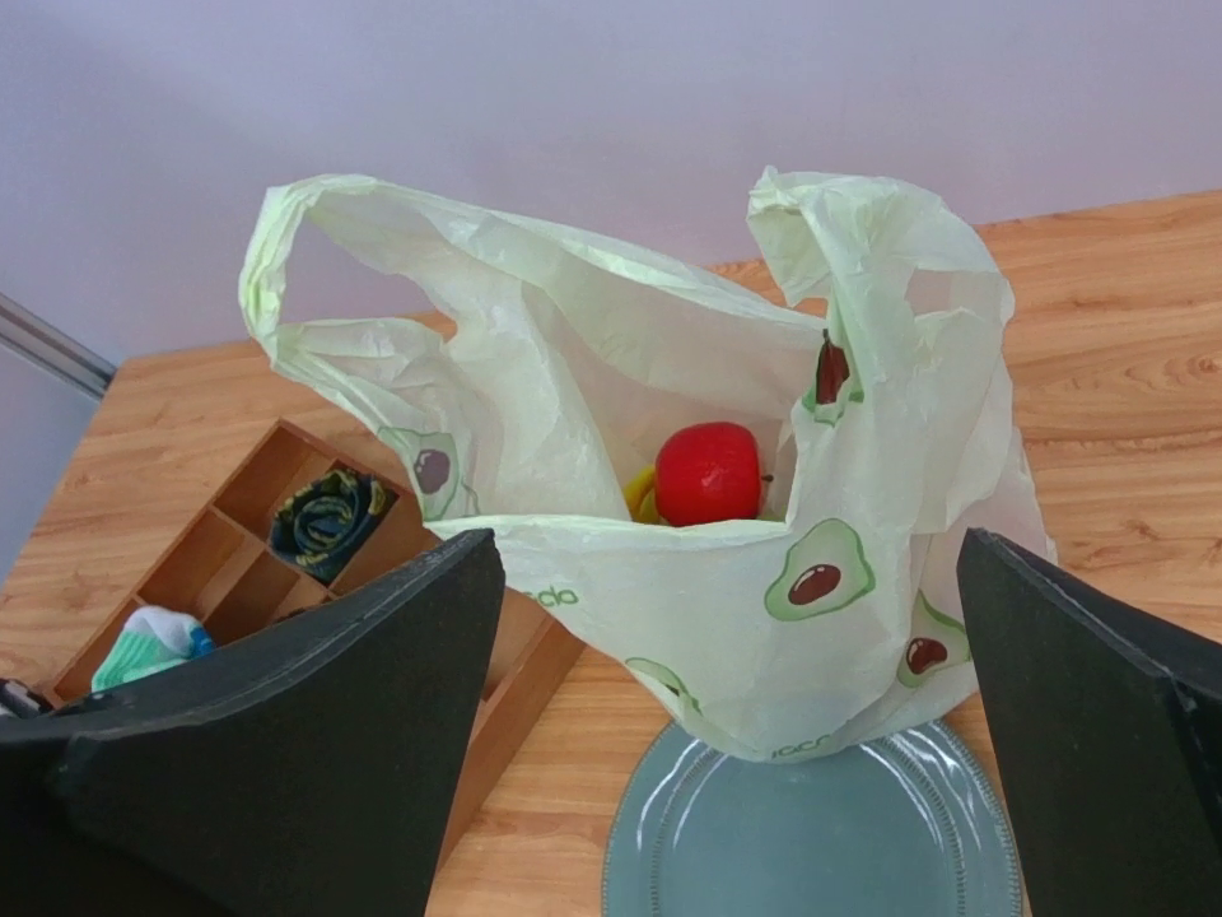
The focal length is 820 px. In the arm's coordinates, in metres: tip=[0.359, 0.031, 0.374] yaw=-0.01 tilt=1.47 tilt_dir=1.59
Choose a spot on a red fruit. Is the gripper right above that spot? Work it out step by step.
Red fruit: pixel (709, 473)
Spot straight below the gripper: (916, 841)
Error right in the picture ≈ -0.096 m
Error up in the picture ≈ 0.205 m
Picture right, in the arm's axes = (cos(yaw), sin(yaw)) = (cos(-0.01), sin(-0.01)) = (1.000, -0.010)
Picture up, in the arm's axes = (-sin(yaw), cos(yaw)) = (0.010, 1.000)
Move = error right * picture right + error up * picture up = -0.096 * (1.000, -0.010) + 0.205 * (0.010, 1.000) = (-0.094, 0.206) m
Goal = tip + move = (0.359, 0.031) + (-0.094, 0.206) = (0.265, 0.237) m
Distance to move = sqrt((-0.094)^2 + 0.206^2) = 0.226 m
Lined up (within 0.02 m)? 0.226 >= 0.02, so no
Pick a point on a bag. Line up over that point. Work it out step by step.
Bag: pixel (691, 601)
Spot straight below the gripper: (916, 841)
Error right in the picture ≈ -0.065 m
Error up in the picture ≈ 0.066 m
Picture right, in the arm's axes = (cos(yaw), sin(yaw)) = (cos(-0.01), sin(-0.01)) = (1.000, -0.010)
Picture up, in the arm's axes = (-sin(yaw), cos(yaw)) = (0.010, 1.000)
Move = error right * picture right + error up * picture up = -0.065 * (1.000, -0.010) + 0.066 * (0.010, 1.000) = (-0.064, 0.067) m
Goal = tip + move = (0.359, 0.031) + (-0.064, 0.067) = (0.295, 0.098) m
Distance to move = sqrt((-0.064)^2 + 0.067^2) = 0.093 m
Already lined up (within 0.02 m)? 0.093 >= 0.02, so no
